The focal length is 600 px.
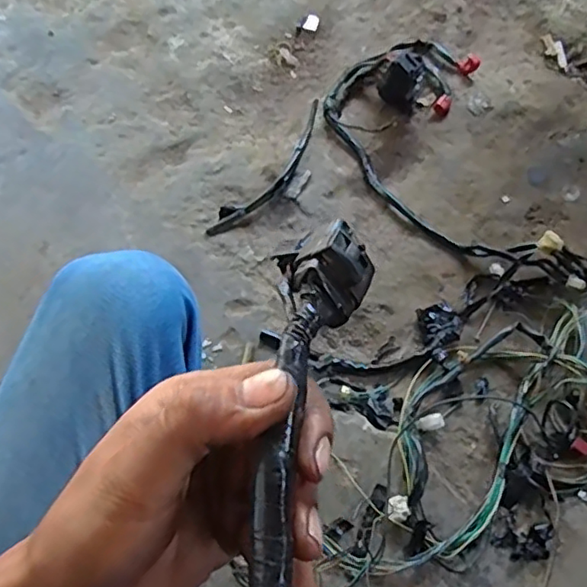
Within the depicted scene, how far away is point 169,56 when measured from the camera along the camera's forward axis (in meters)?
1.04

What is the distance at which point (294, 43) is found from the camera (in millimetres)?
1050

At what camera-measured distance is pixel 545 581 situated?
0.63m

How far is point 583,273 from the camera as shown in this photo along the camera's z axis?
2.604 feet

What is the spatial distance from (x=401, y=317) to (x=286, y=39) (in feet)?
1.75

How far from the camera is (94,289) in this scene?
1.346ft

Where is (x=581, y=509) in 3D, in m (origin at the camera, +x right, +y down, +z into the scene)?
(0.345, 0.258, 0.670)

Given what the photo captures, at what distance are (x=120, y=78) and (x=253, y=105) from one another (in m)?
0.22

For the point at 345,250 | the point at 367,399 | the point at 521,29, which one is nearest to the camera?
the point at 345,250

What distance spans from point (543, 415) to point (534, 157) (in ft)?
1.35

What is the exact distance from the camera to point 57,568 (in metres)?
0.21

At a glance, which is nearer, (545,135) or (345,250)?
(345,250)

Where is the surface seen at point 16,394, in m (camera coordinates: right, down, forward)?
(-0.187, 0.070, 0.412)

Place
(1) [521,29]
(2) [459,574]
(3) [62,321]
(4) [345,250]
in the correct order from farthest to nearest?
(1) [521,29] → (2) [459,574] → (3) [62,321] → (4) [345,250]

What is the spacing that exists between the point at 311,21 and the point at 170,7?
238mm

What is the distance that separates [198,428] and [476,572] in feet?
1.92

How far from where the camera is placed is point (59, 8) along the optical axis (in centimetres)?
109.0

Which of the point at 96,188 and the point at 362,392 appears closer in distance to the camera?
the point at 362,392

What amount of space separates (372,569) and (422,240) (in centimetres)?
44.9

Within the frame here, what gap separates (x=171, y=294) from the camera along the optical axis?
0.42 m

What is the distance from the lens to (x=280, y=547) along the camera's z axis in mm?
178

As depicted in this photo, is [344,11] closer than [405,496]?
No

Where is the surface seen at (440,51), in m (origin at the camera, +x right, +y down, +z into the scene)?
(0.238, -0.383, 0.999)
